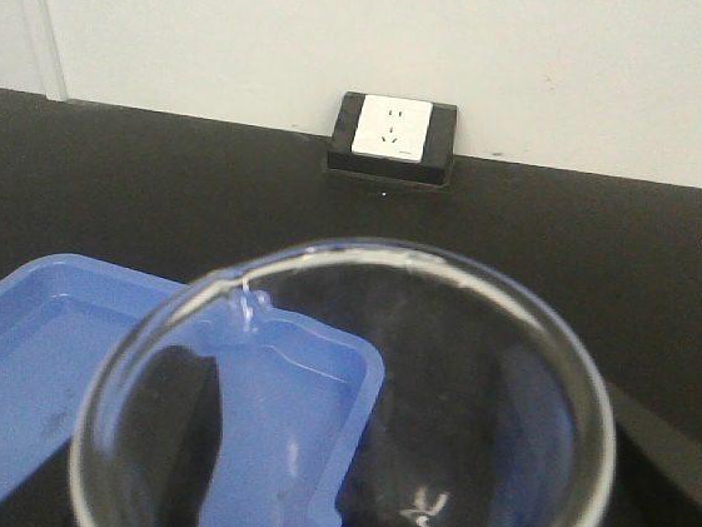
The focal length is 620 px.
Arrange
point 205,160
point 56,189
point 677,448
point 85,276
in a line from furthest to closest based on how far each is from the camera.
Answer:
1. point 205,160
2. point 56,189
3. point 85,276
4. point 677,448

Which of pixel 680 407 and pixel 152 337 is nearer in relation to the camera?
pixel 152 337

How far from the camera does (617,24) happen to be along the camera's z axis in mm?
673

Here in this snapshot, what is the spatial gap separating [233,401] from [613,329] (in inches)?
19.20

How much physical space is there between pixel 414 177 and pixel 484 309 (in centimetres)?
64.5

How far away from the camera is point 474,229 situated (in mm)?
666

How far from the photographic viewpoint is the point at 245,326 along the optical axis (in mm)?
113

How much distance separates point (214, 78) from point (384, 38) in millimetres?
246

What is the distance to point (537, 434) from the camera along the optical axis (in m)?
0.100

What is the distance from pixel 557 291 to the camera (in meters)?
0.585

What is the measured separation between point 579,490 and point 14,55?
1.021 meters

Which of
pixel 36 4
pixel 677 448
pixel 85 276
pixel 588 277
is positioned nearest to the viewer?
pixel 677 448

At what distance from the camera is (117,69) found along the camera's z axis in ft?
2.845

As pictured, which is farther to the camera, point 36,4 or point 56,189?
point 36,4

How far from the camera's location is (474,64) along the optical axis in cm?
73.8

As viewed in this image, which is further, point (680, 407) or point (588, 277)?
point (588, 277)

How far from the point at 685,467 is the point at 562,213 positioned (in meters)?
0.652

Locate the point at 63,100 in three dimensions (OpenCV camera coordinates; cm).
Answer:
(-42.0, -23.8, 90.2)

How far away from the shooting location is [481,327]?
0.109 meters

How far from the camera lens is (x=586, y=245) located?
2.122 feet

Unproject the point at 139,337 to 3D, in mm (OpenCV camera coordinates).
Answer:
(-34, 12, 102)

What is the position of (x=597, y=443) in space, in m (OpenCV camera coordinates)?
(0.034, 0.025, 0.087)

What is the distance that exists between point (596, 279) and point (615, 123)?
0.242m
